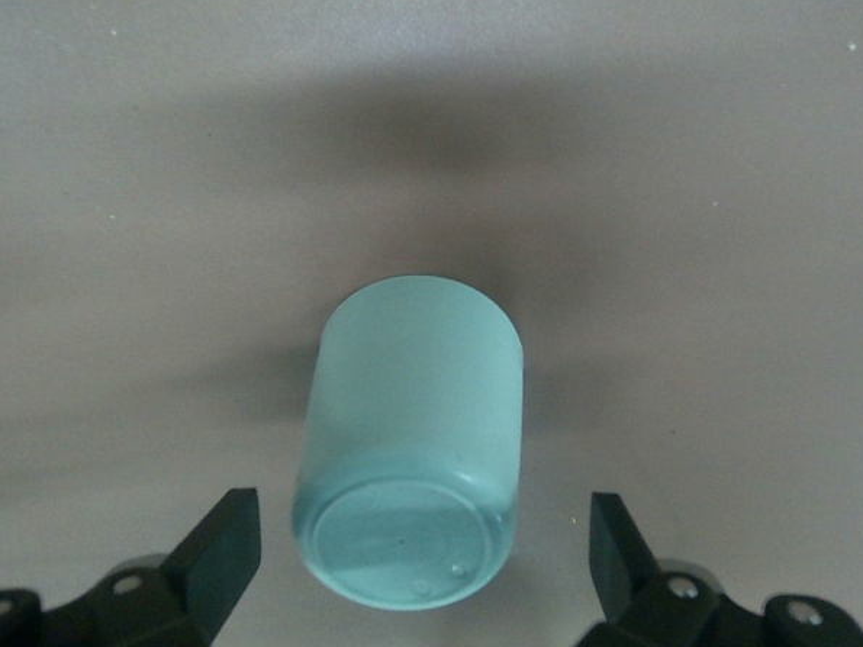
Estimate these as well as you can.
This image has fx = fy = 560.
Lateral shift needed to align the end effector with the cup located at (412, 430)? Tell me briefly.
Looks like 0.1 inches left.
From where this photo was taken, how far away is the cup located at (412, 430)? Answer in a sentence.
The cup located at (412, 430) sits about 5.2 inches away.
